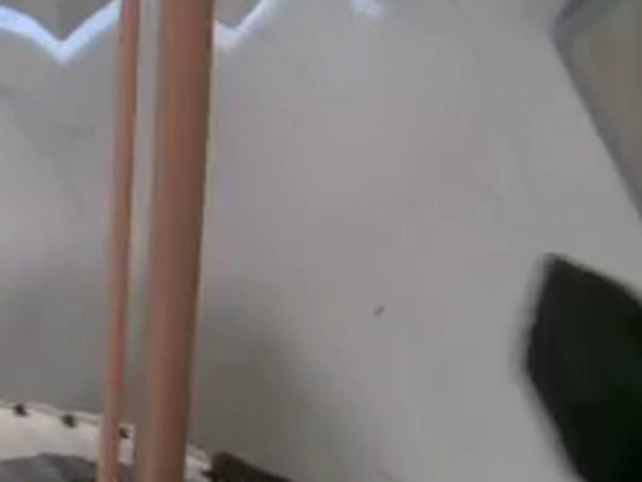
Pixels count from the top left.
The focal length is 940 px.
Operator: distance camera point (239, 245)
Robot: About 112.0cm
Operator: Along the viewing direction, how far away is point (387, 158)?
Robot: About 119.9cm
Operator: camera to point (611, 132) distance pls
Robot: About 127.5cm
